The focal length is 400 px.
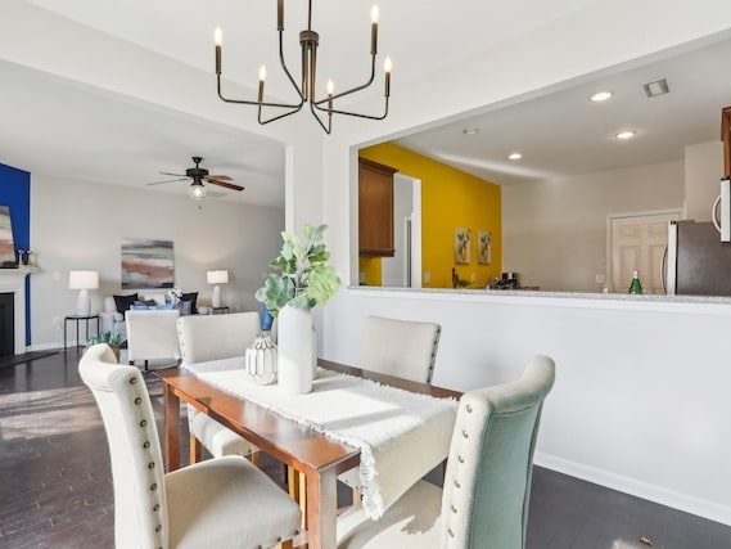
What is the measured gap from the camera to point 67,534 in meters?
1.78

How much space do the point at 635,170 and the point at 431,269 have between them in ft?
10.3

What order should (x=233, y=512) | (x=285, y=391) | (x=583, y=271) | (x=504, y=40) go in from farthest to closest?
(x=583, y=271), (x=504, y=40), (x=285, y=391), (x=233, y=512)

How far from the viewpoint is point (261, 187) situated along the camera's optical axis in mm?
7047

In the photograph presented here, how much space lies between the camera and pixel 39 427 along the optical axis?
2.96m

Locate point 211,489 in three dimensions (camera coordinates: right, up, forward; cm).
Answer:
(-50, -69, 129)

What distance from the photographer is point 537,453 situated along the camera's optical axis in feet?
8.10

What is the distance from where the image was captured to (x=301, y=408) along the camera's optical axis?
138 cm

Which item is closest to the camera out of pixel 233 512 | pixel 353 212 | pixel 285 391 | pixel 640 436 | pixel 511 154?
pixel 233 512

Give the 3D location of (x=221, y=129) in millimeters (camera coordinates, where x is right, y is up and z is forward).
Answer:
(-1085, 1093, 3031)

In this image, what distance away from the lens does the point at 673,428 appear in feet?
6.59

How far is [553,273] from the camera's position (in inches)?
242

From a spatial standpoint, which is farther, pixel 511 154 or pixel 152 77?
pixel 511 154

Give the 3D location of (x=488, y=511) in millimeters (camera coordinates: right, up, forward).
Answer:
(272, -522, 899)

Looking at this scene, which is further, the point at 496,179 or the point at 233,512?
the point at 496,179

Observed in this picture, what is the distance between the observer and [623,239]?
5.57 metres

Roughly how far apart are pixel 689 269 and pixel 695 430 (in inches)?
37.7

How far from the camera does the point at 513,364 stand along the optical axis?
2538 mm

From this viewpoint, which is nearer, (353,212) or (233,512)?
(233,512)

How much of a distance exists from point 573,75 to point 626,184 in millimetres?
3968

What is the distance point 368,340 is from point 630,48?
203cm

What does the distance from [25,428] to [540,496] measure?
3.51m

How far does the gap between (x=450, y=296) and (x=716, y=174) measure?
347 centimetres
